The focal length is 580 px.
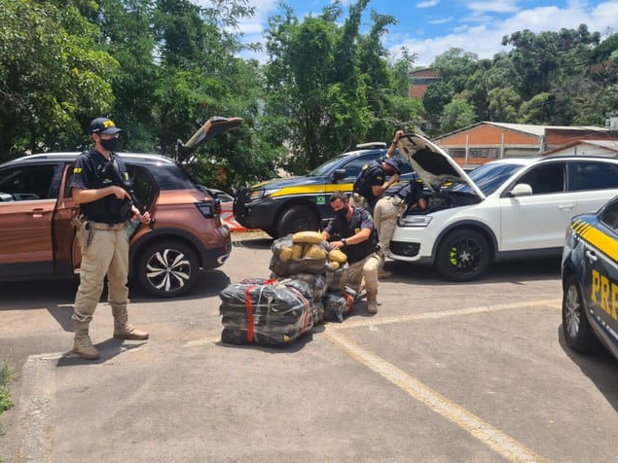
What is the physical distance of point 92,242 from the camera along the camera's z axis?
4.91 metres

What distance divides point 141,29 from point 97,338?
33.3ft

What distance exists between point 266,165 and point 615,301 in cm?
1226

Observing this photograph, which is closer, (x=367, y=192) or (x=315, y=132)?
(x=367, y=192)

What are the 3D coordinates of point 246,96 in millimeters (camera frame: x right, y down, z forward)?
(-1590, -3450, 14919)

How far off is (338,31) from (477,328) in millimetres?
14712

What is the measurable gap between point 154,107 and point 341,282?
9.45 m

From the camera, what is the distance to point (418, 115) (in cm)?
2347

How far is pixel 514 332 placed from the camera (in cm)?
559

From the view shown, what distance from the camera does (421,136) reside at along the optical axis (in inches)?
303

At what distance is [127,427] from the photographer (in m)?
3.67

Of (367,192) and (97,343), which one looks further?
(367,192)

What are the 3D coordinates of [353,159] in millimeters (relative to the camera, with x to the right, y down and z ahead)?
(822, -1331, 10671)

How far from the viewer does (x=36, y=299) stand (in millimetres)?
6809

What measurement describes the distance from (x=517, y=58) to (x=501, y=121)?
8.41m

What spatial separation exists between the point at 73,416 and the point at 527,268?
21.8 ft

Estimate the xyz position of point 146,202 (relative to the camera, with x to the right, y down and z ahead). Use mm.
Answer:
(-1831, -325, 6628)

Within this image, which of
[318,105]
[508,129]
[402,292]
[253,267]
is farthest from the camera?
[508,129]

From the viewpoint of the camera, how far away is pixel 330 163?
10940mm

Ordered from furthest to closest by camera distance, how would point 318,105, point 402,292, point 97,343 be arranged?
point 318,105, point 402,292, point 97,343

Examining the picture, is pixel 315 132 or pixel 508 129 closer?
pixel 315 132

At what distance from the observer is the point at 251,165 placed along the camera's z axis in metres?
15.2

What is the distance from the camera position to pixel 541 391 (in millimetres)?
4244
